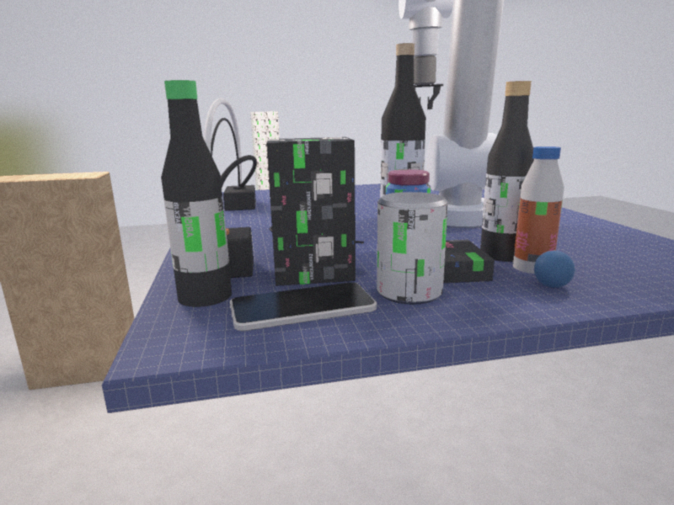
the phone located at (300, 305) camera distance: 46 centimetres
farthest of point (467, 104) and the bottle located at (194, 204): point (467, 104)
line length the bottle located at (194, 204) to the box located at (312, 209): 13 centimetres
greater camera distance (point (244, 424), the box located at (312, 209)): point (244, 424)
point (273, 180) distance from viewpoint: 50 centimetres
lens-to-point (367, 237) distance: 74 centimetres
depth reading for point (478, 224): 78 centimetres
